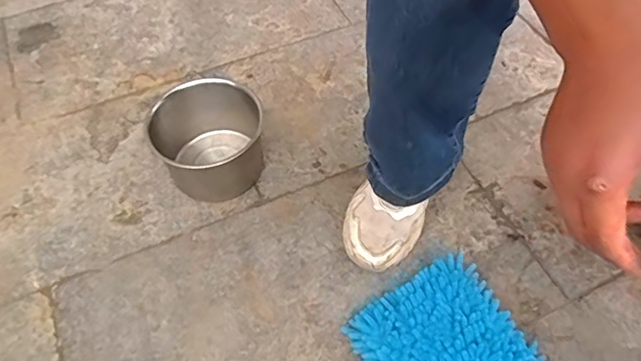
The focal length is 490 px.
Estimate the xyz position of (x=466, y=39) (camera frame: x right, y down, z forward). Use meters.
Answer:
(0.121, -0.117, 0.407)

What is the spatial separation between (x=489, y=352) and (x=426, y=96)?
12.04 inches

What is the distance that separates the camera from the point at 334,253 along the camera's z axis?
0.67 m

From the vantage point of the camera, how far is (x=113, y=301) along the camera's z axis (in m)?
0.64

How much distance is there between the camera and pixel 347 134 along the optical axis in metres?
0.78

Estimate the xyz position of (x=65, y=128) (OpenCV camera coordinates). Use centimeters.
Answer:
(-41.8, -8.5, 80.4)

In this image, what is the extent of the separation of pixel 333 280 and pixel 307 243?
0.208 ft

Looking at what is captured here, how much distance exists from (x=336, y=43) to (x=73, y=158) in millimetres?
486

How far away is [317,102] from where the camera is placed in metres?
0.82

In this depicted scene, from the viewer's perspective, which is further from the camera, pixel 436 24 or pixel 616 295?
pixel 616 295

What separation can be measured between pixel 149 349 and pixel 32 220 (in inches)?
10.91

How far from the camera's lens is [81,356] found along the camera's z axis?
0.60m

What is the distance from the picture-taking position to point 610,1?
24.7 cm

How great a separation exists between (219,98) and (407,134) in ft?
1.09

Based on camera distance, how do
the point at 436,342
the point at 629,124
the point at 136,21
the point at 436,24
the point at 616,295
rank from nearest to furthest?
1. the point at 629,124
2. the point at 436,24
3. the point at 436,342
4. the point at 616,295
5. the point at 136,21

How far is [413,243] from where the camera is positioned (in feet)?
2.16

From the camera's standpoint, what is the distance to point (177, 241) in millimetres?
682

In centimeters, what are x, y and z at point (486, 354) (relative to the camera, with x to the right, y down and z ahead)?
(18.7, 19.6, 55.3)

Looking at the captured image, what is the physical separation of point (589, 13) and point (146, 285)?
0.59m

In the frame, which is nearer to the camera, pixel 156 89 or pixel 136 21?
pixel 156 89

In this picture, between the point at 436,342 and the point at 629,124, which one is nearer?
the point at 629,124

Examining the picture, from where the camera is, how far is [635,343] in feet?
1.94

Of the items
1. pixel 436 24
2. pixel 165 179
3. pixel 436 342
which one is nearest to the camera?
pixel 436 24
